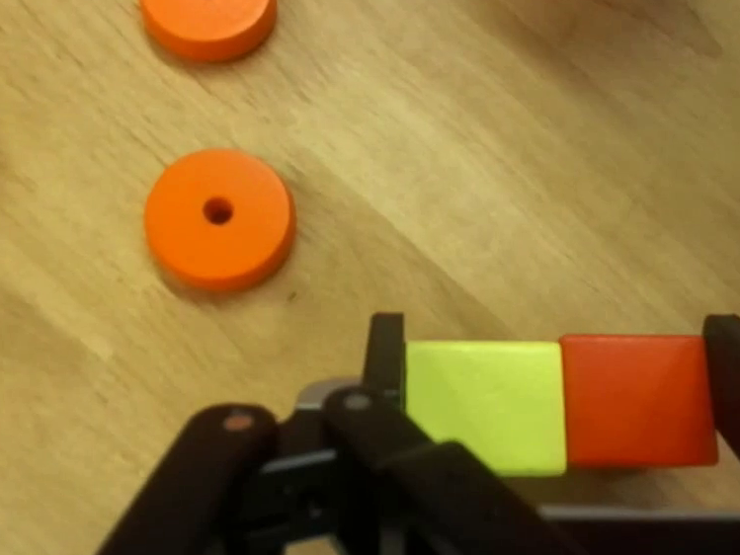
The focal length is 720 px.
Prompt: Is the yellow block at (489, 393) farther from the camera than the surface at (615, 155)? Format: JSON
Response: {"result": false}

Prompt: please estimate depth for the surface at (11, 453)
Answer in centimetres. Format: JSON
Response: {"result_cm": 17.6}

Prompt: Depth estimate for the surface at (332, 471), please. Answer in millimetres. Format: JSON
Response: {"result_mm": 116}

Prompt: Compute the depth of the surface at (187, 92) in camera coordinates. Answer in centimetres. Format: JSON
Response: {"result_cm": 20.3}

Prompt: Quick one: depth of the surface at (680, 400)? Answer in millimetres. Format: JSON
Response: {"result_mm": 157}

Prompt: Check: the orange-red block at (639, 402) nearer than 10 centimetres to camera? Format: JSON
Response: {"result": false}

